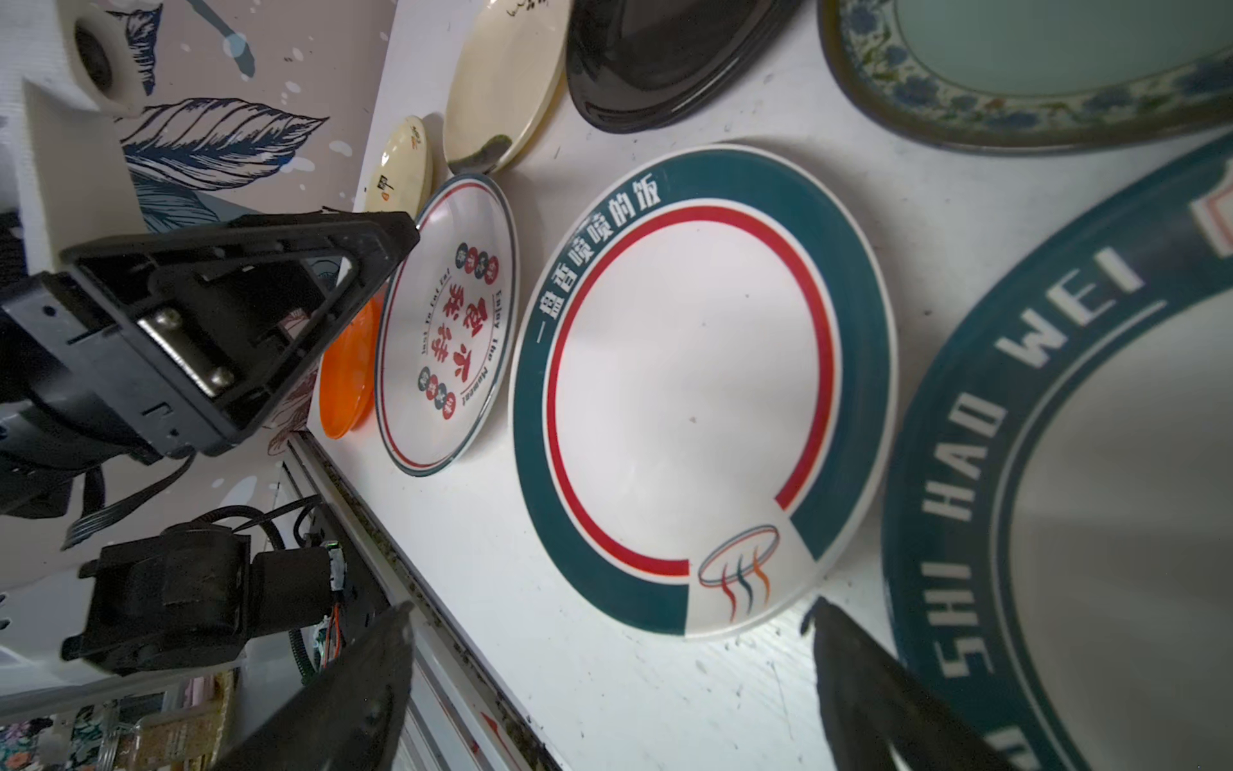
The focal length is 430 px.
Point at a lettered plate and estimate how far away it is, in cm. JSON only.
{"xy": [704, 389], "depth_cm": 17.9}
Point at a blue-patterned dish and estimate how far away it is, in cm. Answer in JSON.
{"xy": [944, 105], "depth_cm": 12.8}
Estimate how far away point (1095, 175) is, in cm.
11.1
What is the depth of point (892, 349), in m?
0.118
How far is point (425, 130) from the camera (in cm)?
38.6
